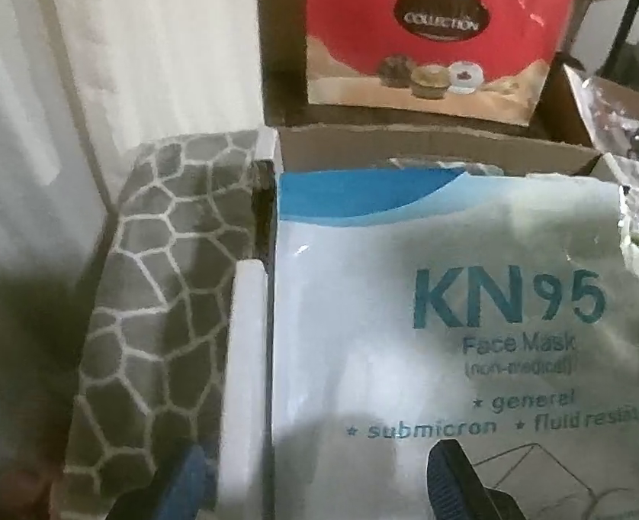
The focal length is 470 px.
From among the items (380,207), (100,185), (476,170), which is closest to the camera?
(380,207)

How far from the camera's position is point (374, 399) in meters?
0.14

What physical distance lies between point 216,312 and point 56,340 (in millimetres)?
277

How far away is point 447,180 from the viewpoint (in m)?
0.17

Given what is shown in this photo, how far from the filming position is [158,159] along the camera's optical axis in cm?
28.6

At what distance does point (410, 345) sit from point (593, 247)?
80 mm

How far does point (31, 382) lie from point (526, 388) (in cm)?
43.4

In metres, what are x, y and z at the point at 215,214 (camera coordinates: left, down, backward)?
(0.057, -0.026, -0.257)

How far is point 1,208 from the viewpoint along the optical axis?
28.6 centimetres

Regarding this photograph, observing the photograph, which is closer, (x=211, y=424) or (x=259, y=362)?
(x=259, y=362)

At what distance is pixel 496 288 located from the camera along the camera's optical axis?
15.2 cm

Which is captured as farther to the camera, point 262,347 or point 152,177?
point 152,177

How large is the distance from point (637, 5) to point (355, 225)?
3.242 ft

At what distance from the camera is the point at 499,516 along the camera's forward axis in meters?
0.08

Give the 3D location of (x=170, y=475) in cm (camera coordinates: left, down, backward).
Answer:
(3.3, 4.7, -9.2)

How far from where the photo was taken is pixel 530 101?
601 mm

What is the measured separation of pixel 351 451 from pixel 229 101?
38.5 centimetres

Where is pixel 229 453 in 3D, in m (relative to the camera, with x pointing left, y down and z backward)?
(0.025, 0.054, -0.122)

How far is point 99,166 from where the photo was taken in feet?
1.07

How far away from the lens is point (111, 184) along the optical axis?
0.34 meters

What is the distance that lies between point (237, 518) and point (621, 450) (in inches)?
4.92

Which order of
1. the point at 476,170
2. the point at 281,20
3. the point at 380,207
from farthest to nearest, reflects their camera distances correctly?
the point at 281,20, the point at 476,170, the point at 380,207

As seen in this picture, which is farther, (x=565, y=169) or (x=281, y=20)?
(x=281, y=20)
